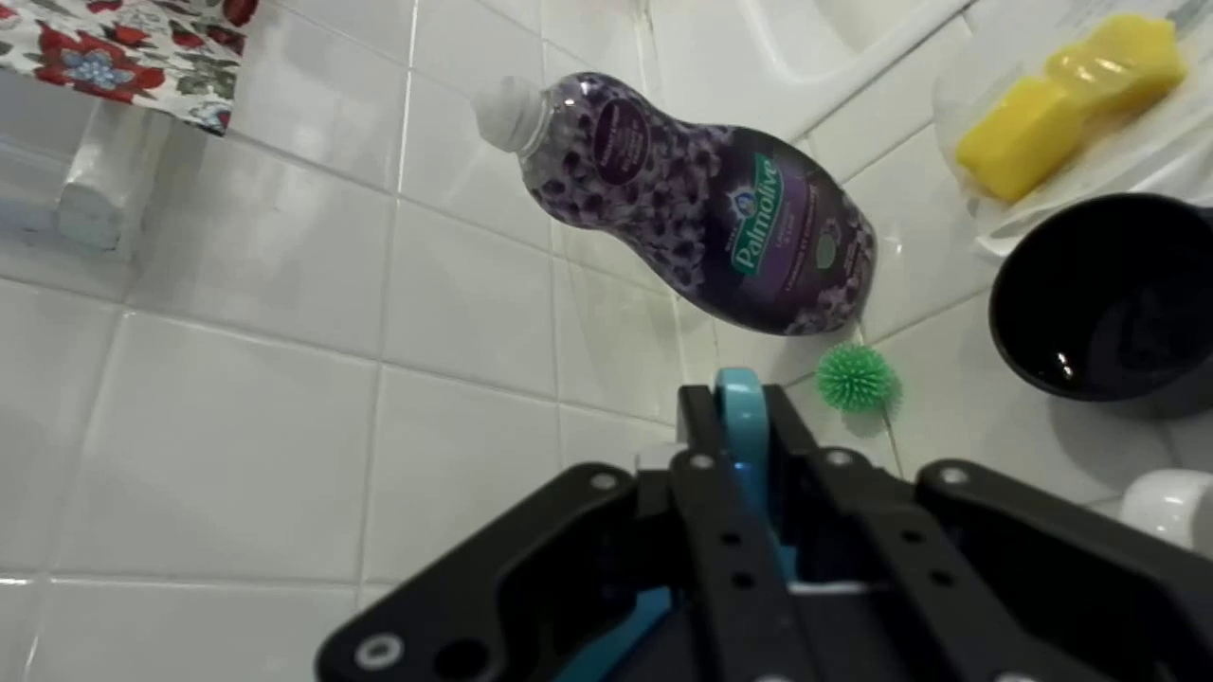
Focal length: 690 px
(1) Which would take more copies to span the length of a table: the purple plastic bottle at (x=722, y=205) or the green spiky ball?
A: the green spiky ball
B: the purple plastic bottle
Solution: A
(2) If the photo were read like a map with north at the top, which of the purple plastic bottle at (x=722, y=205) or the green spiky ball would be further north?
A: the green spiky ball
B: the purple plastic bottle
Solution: B
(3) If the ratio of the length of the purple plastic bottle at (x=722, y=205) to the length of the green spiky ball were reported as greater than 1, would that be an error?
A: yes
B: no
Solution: B
